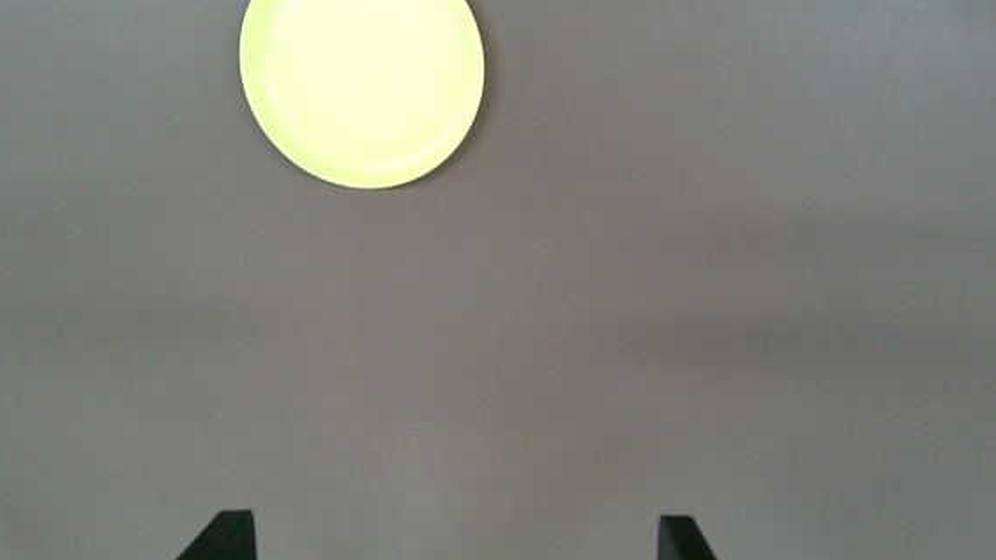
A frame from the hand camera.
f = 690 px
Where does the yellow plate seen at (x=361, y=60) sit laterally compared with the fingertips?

0.101 metres left

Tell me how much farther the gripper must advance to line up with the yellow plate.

around 0.392 metres

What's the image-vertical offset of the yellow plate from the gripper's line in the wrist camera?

0.189 metres up

